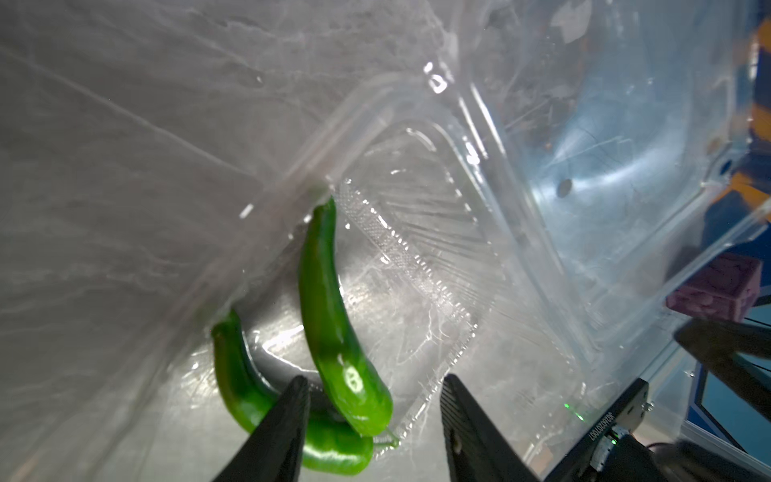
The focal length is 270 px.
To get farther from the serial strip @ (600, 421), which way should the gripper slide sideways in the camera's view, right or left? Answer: left
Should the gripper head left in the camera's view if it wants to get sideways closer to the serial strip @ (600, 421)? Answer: no
